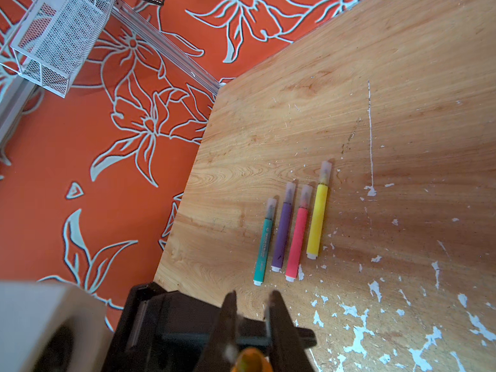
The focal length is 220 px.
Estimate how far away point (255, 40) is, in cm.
59.8
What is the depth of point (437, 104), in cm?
25.5
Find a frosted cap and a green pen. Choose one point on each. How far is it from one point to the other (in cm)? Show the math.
Frosted cap: at (325, 167), depth ≈ 32.6 cm
Green pen: at (263, 250), depth ≈ 35.3 cm
Gap in the image plane ≈ 15.6 cm
Depth gap = 35.3 - 32.6 = 2.7 cm
Straight-line distance = √(gap in the image plane² + depth gap²) = √(15.6² + 2.7²) = 15.8 cm
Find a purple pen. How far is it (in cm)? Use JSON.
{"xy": [287, 207], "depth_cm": 35.0}
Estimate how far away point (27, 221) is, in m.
0.493
